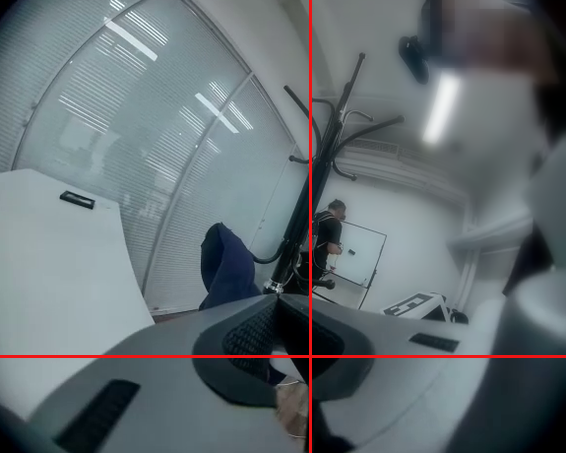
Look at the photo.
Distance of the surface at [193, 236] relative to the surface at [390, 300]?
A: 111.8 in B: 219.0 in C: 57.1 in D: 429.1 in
A

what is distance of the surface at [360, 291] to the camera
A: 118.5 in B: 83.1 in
B

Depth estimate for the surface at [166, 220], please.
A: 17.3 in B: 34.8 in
B

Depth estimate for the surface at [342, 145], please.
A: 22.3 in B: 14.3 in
B

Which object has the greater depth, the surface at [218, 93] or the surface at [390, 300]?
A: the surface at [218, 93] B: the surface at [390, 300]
B

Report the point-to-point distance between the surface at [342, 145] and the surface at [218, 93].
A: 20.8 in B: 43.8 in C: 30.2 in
B

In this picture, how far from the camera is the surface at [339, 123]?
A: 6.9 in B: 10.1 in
B

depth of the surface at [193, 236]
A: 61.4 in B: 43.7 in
B

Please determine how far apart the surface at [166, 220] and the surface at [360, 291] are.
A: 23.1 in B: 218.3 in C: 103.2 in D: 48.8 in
C

